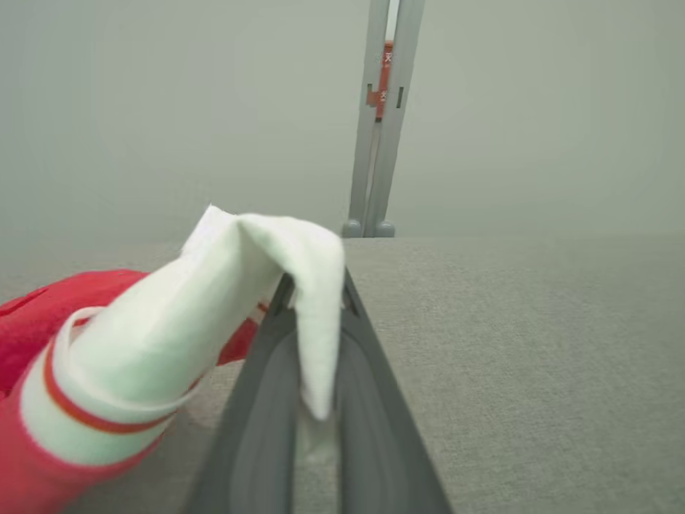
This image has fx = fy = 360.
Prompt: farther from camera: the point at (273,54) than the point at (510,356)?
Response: Yes.

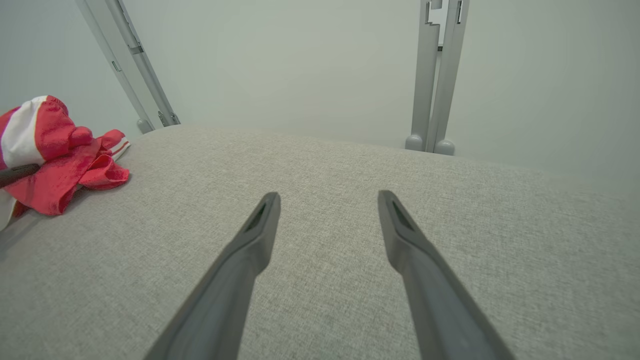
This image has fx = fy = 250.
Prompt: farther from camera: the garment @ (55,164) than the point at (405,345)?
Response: Yes.

